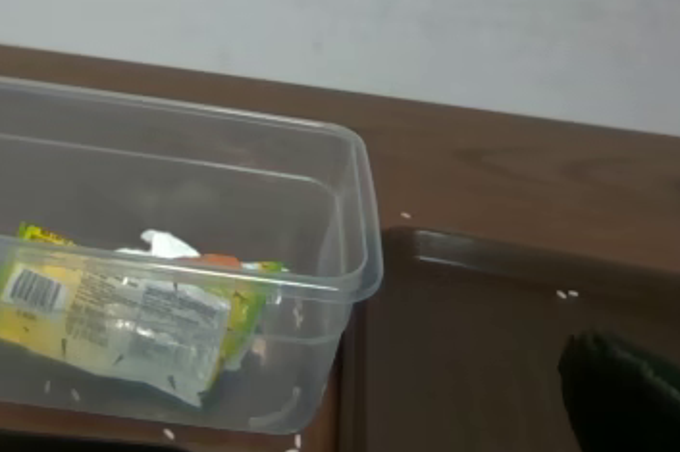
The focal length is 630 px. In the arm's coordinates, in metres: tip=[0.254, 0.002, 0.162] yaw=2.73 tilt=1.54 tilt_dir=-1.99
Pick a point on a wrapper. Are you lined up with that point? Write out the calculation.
Wrapper: at (122, 316)
Spot straight below the gripper: below the picture
Error right in the picture ≈ -0.040 m
Error up in the picture ≈ 0.110 m
Picture right, in the arm's axes = (cos(yaw), sin(yaw)) = (cos(2.73), sin(2.73)) = (-0.916, 0.400)
Picture up, in the arm's axes = (-sin(yaw), cos(yaw)) = (-0.400, -0.916)
Move = error right * picture right + error up * picture up = -0.040 * (-0.916, 0.400) + 0.110 * (-0.400, -0.916) = (-0.007, -0.117) m
New position = tip + move = (0.254, 0.002) + (-0.007, -0.117) = (0.247, -0.115) m
Length of the move = sqrt((-0.007)^2 + (-0.117)^2) = 0.117 m
Lined up (within 0.02 m)? 0.117 >= 0.02, so no
